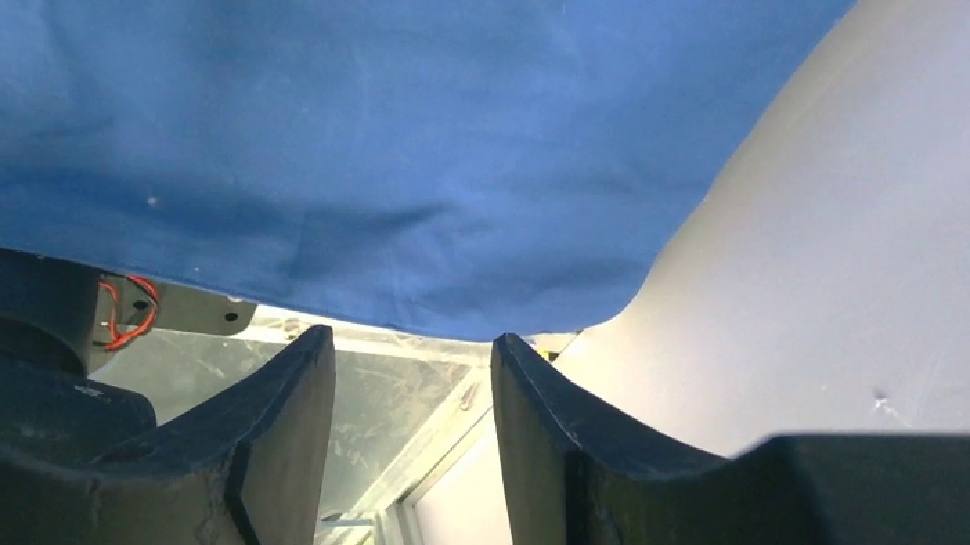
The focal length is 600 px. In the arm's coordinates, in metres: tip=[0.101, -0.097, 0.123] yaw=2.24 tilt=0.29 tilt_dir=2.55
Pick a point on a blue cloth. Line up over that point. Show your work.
Blue cloth: at (375, 126)
Where the gripper would land: (333, 114)
Error right in the image ≈ 0.015 m
Error up in the image ≈ -0.008 m
Image right, in the arm's axes = (cos(yaw), sin(yaw)) = (cos(2.24), sin(2.24)) = (-0.620, 0.784)
Image up, in the arm's axes = (-sin(yaw), cos(yaw)) = (-0.784, -0.620)
Move = error right × image right + error up × image up = 0.015 × (-0.620, 0.784) + (-0.008) × (-0.784, -0.620) = (-0.003, 0.017) m
Target = tip + move = (0.101, -0.097) + (-0.003, 0.017) = (0.098, -0.080) m
Distance to move = √((-0.003)² + 0.017²) = 0.017 m
Lined up before the move (within 0.02 m)? 0.017 < 0.02, so yes
